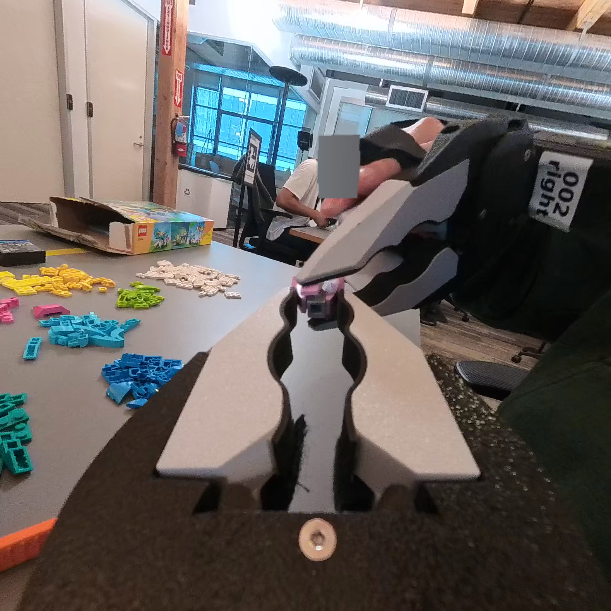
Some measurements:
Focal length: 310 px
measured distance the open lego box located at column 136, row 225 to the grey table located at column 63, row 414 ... 43.7 centimeters
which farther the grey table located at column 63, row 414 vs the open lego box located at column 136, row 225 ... The open lego box
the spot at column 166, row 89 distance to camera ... 328.4 centimeters
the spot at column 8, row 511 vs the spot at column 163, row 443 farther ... The spot at column 8, row 511
